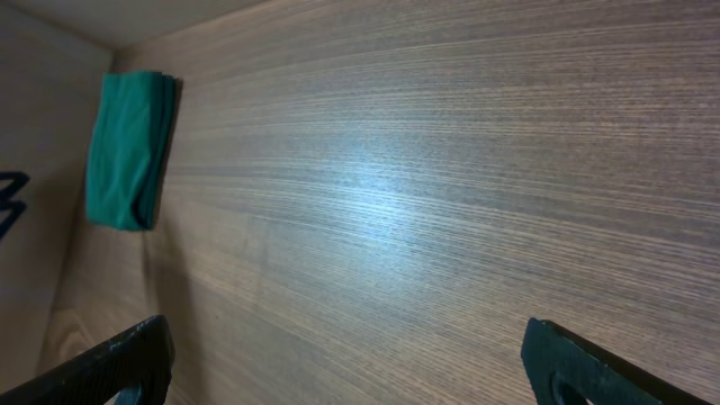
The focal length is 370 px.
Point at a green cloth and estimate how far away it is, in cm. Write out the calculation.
Location: (136, 111)
Opposite edges: (114, 226), (141, 72)
Size in the image = √((141 − 114)² + (226 − 72)²) = 156 px
True size ≈ 24.8 cm
Distance = focal length × true size ÷ size in the image = 370 × 24.8 ÷ 156 = 58.8 cm
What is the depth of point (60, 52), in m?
0.746
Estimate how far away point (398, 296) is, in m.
0.296
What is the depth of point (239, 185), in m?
0.449
